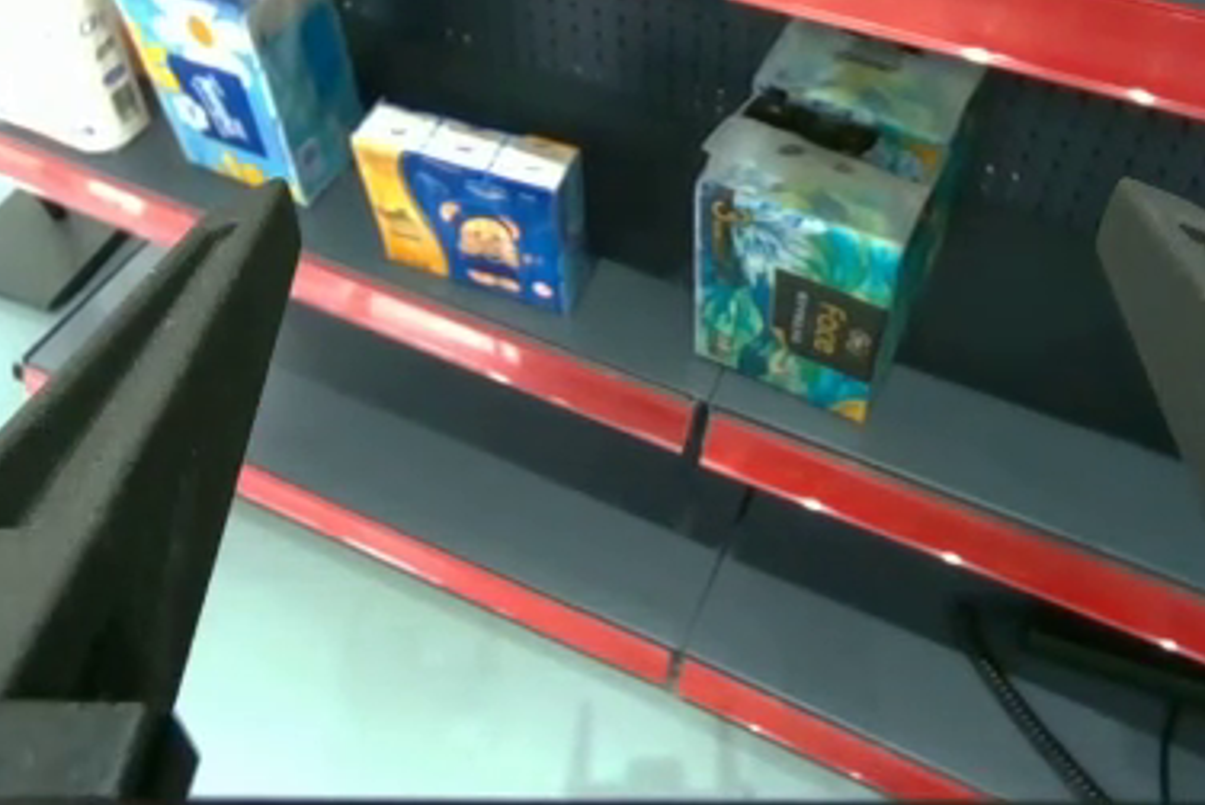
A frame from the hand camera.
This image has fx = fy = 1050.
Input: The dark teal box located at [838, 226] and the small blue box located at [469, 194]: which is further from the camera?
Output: The small blue box.
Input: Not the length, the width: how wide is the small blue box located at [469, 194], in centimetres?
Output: Approximately 16.3 centimetres.
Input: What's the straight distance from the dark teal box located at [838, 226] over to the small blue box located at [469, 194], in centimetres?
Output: Approximately 25.7 centimetres.
